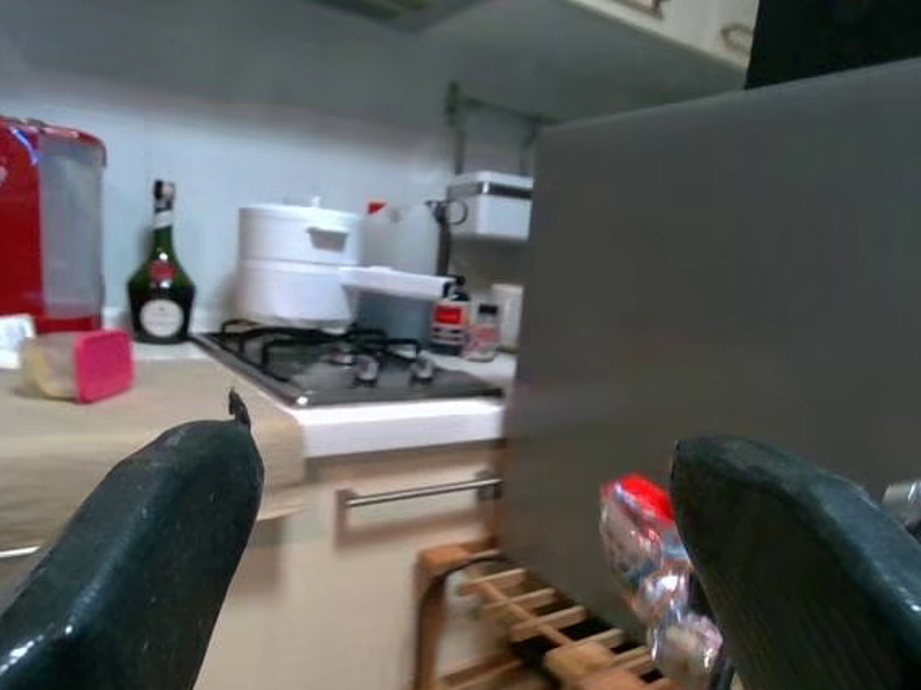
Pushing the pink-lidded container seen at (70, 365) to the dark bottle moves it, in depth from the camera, farther
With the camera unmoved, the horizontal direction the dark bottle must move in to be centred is right.
